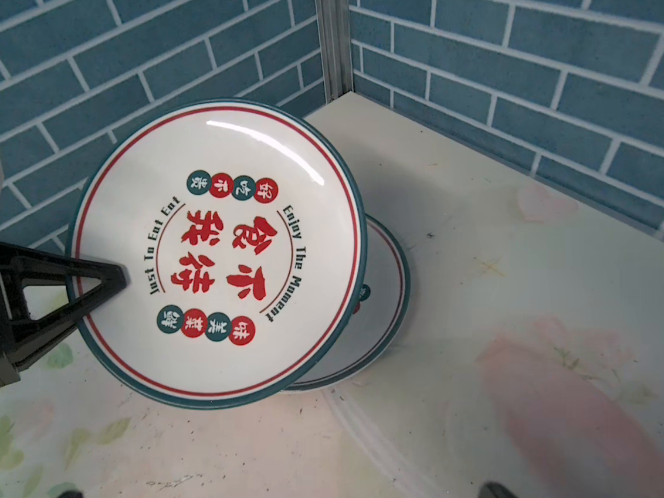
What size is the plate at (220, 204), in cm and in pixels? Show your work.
Actual size ≈ 18.6 cm
Edges: (198, 103), (240, 405)
Size in the image = √((240 - 198)² + (405 - 103)²) = 305 px
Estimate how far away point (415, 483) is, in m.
0.27
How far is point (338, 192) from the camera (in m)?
0.26
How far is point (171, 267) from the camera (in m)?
0.27
